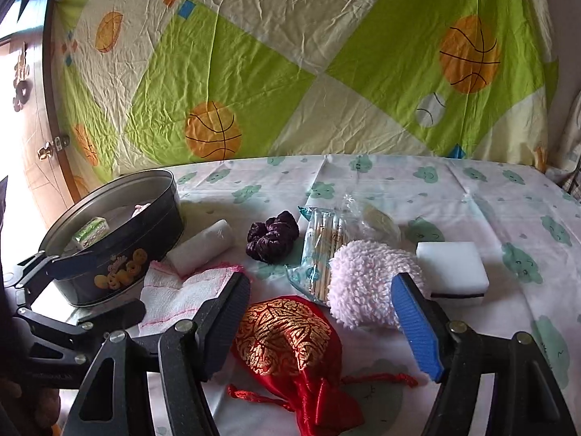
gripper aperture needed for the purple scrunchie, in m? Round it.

0.06

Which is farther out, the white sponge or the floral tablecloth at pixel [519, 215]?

floral tablecloth

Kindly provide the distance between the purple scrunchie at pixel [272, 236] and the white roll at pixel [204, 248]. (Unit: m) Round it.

0.08

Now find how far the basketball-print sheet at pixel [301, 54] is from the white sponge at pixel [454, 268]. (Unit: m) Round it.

0.41

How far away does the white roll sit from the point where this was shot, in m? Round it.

0.24

